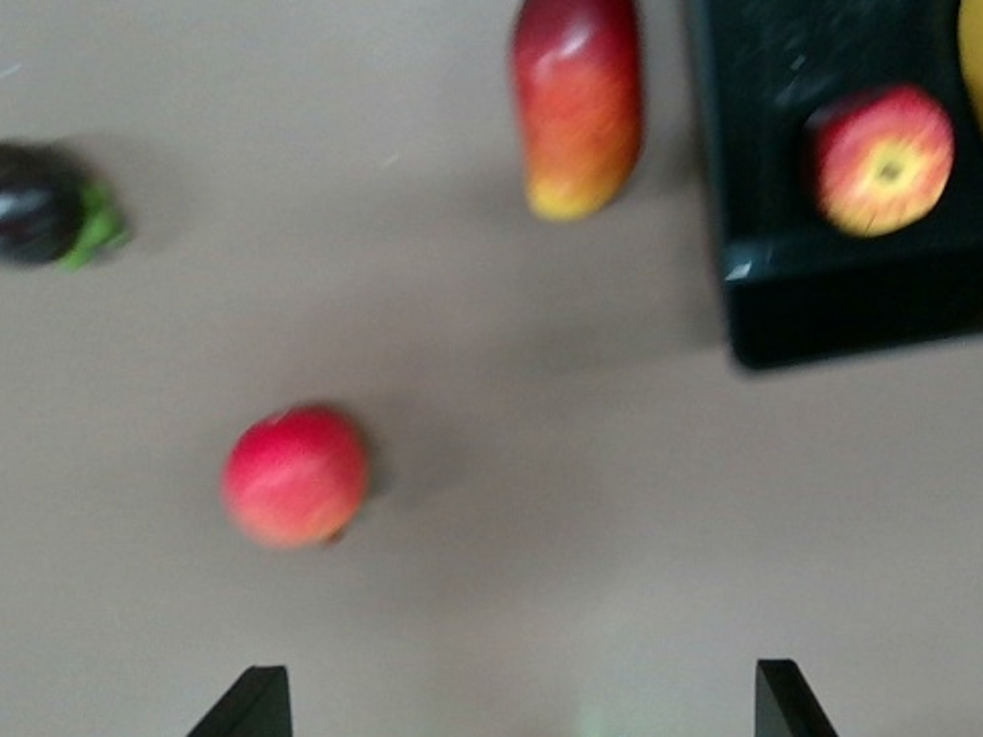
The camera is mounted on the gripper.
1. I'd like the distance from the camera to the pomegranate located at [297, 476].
43.5 centimeters.
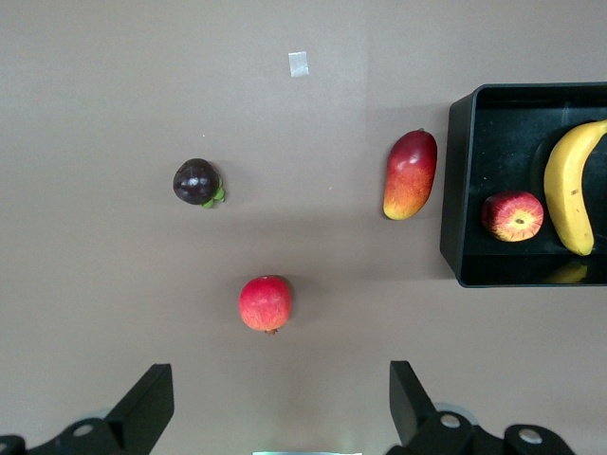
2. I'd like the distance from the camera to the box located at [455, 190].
46.7 centimeters.
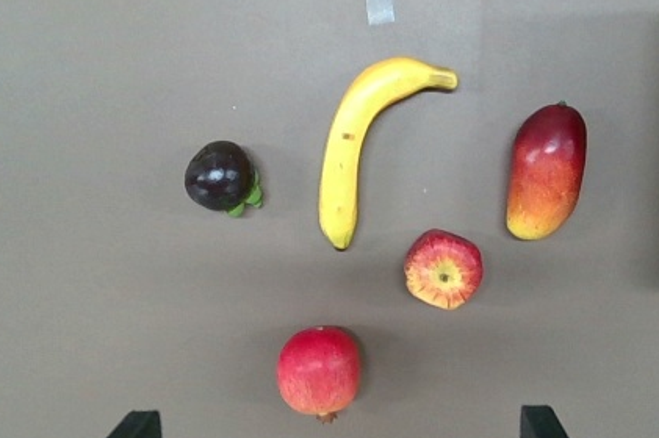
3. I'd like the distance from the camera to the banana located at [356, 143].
53.2 centimeters.
